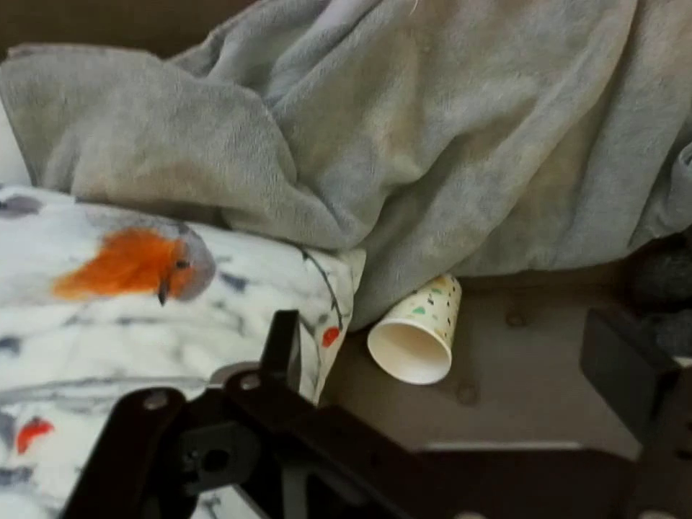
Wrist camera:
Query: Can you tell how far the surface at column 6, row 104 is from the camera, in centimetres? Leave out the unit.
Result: 42.8
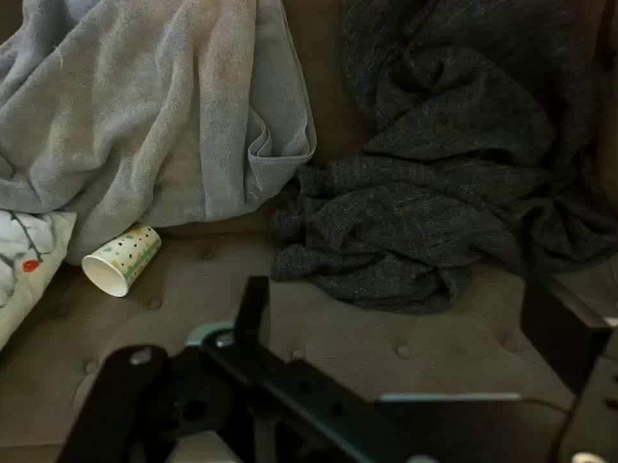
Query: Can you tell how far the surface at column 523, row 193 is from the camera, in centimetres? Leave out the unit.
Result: 71.7
